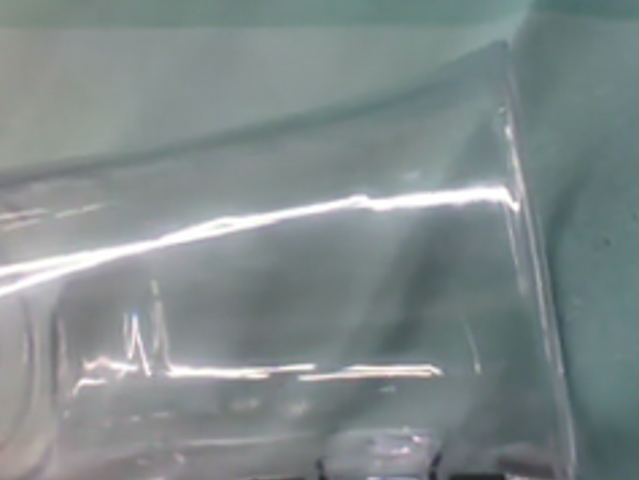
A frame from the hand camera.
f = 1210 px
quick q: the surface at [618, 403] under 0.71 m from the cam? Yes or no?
yes
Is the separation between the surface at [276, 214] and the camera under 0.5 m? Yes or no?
yes
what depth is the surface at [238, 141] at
0.314 m
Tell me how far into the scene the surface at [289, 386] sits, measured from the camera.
0.274 m
